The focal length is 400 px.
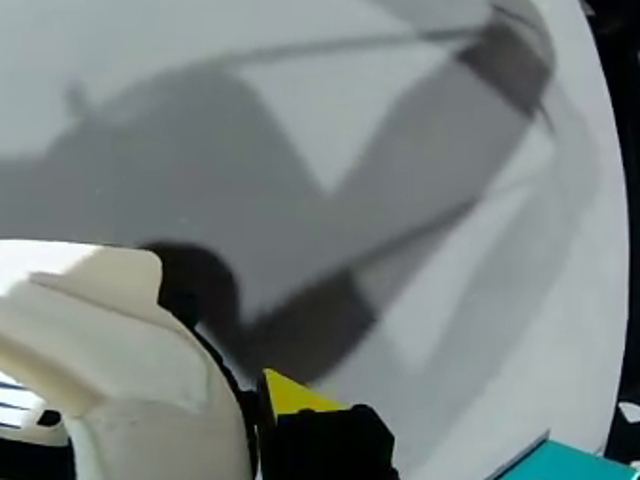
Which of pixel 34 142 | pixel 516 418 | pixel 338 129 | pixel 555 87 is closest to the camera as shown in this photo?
pixel 34 142

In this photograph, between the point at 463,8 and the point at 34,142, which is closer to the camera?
the point at 34,142

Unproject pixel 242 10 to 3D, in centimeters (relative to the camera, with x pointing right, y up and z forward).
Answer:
(-4.4, 14.4, 21.8)

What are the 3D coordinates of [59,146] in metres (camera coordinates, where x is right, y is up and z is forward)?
(-0.134, 0.049, 0.172)

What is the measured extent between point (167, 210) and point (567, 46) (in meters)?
0.537

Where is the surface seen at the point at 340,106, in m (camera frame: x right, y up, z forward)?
(0.015, 0.085, 0.248)

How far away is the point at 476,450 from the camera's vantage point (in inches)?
12.49

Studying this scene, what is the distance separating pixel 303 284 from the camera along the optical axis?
9.25 inches

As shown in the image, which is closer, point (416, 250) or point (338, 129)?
point (338, 129)

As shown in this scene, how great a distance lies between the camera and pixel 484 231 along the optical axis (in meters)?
0.309

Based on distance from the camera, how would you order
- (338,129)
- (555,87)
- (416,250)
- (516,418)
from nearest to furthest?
(338,129) → (416,250) → (516,418) → (555,87)

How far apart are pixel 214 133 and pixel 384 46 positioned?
146 millimetres

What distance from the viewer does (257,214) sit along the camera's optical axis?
0.222m

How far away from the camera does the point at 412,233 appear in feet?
0.896

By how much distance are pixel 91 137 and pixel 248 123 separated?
89 millimetres

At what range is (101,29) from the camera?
0.588ft

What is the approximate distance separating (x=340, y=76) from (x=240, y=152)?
8.9cm

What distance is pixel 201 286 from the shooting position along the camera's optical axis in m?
0.207

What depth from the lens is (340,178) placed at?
247mm

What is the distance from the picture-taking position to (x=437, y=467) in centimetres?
29.4

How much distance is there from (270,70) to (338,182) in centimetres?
8.0

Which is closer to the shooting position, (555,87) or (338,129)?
(338,129)

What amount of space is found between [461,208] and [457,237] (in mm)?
22
